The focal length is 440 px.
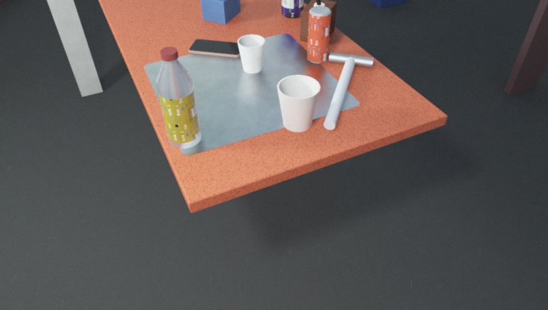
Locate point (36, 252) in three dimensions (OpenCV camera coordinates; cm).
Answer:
(-87.2, 35.9, 162.3)

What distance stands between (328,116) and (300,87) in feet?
0.283

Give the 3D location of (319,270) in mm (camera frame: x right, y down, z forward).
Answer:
(160, 408, 1555)

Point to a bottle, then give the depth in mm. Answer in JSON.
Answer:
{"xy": [178, 101], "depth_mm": 821}

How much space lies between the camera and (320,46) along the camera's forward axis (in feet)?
3.614

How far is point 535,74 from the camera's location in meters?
2.316

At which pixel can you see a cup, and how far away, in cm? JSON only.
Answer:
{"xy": [251, 53], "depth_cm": 106.1}

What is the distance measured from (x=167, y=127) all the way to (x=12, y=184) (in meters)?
1.361

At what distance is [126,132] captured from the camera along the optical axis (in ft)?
6.999

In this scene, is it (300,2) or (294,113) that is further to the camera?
(300,2)

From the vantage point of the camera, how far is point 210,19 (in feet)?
4.321

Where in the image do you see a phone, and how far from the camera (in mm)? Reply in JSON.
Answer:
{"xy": [215, 48], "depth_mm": 1187}

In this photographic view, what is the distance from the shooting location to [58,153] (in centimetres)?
202.7

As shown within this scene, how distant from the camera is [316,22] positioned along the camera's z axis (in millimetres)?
1061

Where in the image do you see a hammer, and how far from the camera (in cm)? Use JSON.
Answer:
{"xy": [343, 82], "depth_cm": 102.7}

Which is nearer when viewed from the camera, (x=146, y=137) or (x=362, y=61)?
(x=362, y=61)

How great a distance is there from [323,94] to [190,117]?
336 mm

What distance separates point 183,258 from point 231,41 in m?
0.808

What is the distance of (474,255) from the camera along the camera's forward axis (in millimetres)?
1596

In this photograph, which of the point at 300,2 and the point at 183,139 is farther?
the point at 300,2

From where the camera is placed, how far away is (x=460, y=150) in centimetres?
201.4
